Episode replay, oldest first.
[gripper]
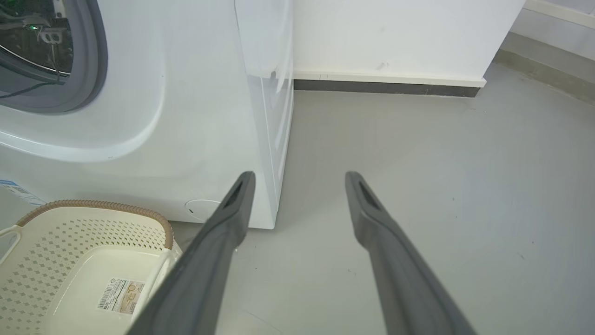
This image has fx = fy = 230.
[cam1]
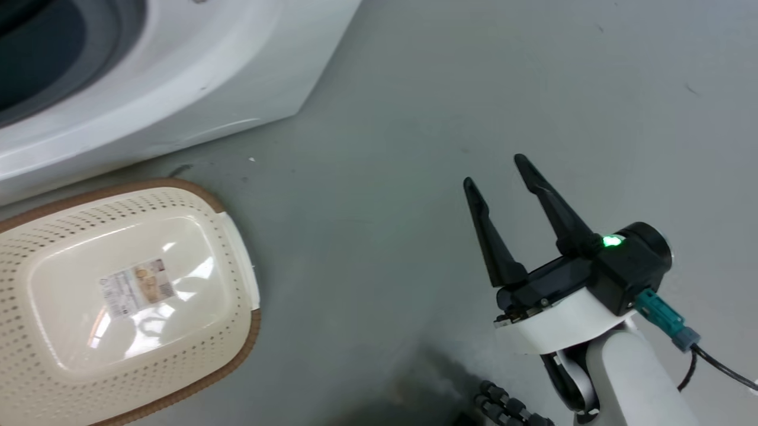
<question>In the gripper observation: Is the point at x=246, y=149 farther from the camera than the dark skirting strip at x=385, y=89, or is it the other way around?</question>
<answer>dark skirting strip at x=385, y=89</answer>
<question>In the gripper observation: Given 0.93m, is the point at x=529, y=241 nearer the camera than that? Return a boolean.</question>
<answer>true</answer>
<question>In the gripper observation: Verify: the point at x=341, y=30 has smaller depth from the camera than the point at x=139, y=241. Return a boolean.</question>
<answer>false</answer>
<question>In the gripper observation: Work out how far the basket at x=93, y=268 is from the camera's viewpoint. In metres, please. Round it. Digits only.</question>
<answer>0.47</answer>
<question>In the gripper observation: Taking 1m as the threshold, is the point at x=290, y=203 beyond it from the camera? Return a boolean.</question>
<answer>false</answer>
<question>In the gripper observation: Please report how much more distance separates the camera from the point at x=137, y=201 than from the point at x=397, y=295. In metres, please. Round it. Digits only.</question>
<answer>0.38</answer>
